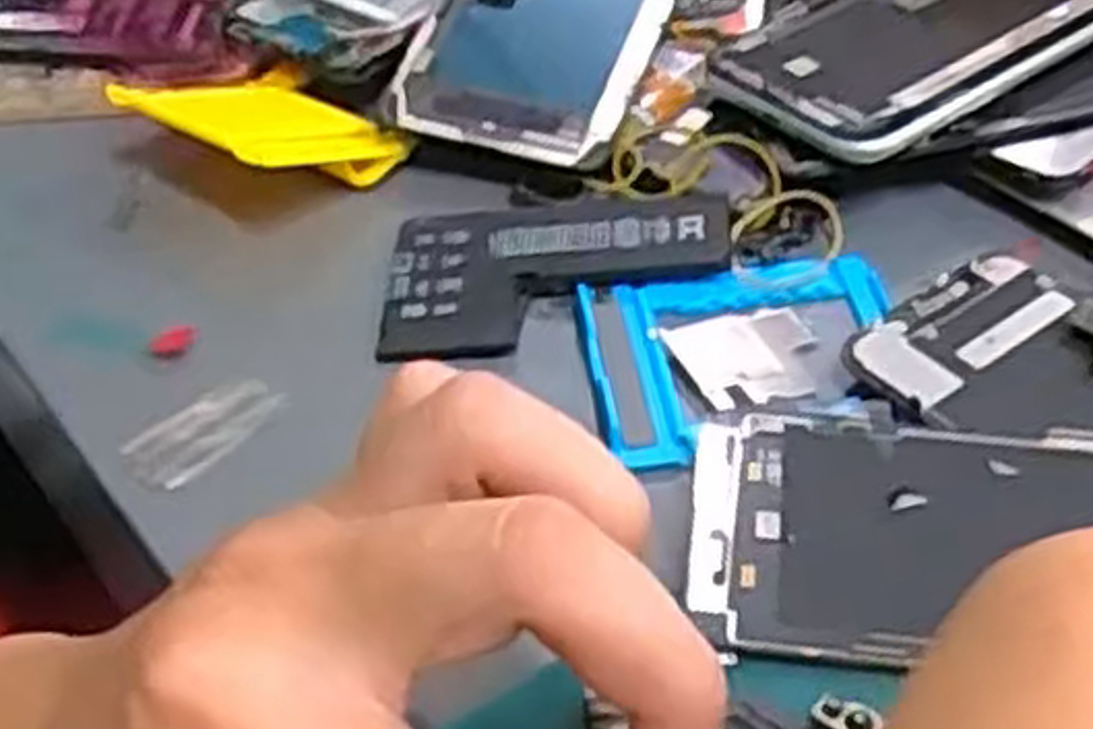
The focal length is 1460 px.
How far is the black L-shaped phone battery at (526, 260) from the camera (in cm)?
40.9
